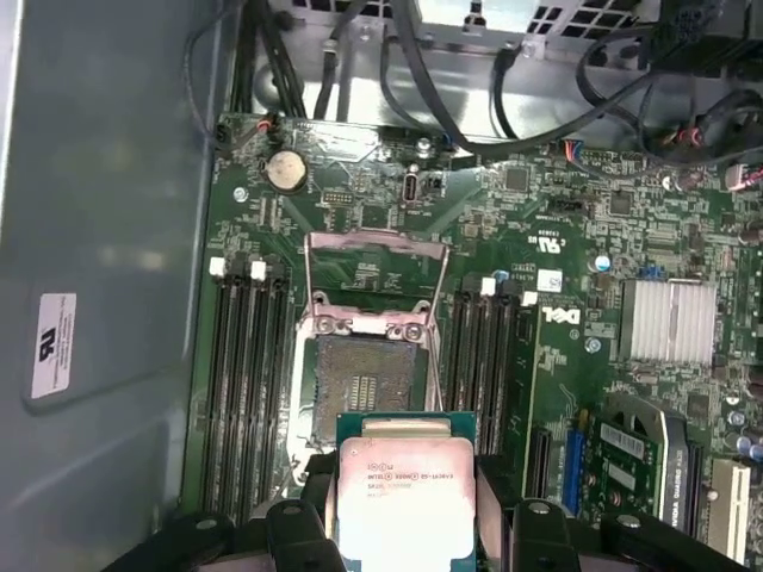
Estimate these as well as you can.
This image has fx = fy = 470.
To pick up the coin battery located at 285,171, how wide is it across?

2.3cm

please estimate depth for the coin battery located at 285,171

24.7cm

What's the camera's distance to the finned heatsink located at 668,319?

24.7cm

